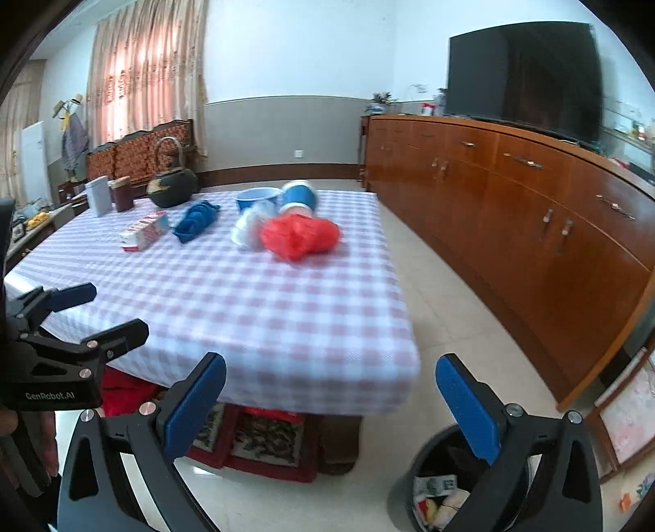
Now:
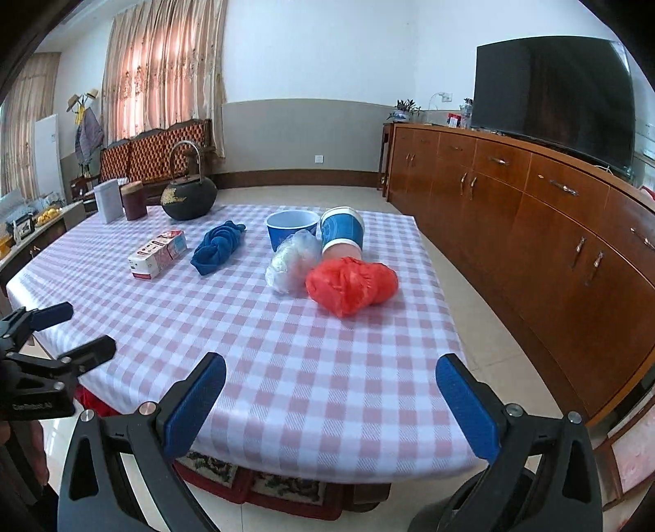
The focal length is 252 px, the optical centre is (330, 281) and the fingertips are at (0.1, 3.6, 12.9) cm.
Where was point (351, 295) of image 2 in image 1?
[295, 240]
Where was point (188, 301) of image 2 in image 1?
[169, 261]
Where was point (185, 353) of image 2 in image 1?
[163, 294]
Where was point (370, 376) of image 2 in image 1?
[311, 301]
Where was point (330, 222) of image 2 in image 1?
[288, 192]
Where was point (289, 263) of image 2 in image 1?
[250, 222]
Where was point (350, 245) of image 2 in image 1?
[301, 207]
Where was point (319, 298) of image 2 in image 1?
[270, 245]
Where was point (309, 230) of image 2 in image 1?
[270, 200]
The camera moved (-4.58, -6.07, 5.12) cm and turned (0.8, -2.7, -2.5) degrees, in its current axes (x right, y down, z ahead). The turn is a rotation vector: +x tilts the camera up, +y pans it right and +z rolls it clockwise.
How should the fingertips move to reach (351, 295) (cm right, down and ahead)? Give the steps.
In image 1: (295, 240)
Lens distortion: small
Corrected for the turn = (295, 240) rotated by (-0.8, 2.7, 2.5) degrees = (309, 243)
Parallax in y = 243 - 295 = -52 px
Pixels from centre = 243 - 281 = -38 px
Depth = (focal length * move down - pixels from centre * move ahead) / parallax = (252 * (-6.07) - (-38) * 5.12) / (-52) = (-1529.64 - (-194.56)) / (-52) = -1335.08 / (-52) = 25.7 cm
Right of the camera = (x - centre x) * depth / focal length = (351 - 330) * 25.7 / 252 = 2.1 cm
Down from the camera = (y - centre y) * depth / focal length = (295 - 281) * 25.7 / 252 = 1.4 cm
From the fingertips = (right, down, depth) - fingertips = (2.1, 1.4, 25.7) - (0.1, 3.6, 12.9) = (2.0, -2.2, 12.8) cm
Between the fingers? no
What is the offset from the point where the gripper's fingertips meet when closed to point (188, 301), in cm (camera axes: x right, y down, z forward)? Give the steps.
In image 1: (169, 261)
Lens distortion: too large to triangulate
Depth by eye: about 28.1 cm
Right of the camera: about -17.8 cm
Down from the camera: about 2.5 cm
From the fingertips = (right, down, depth) - fingertips = (-17.8, 2.5, 28.1) - (0.1, 3.6, 12.9) = (-17.9, -1.1, 15.2) cm
Between the fingers? no
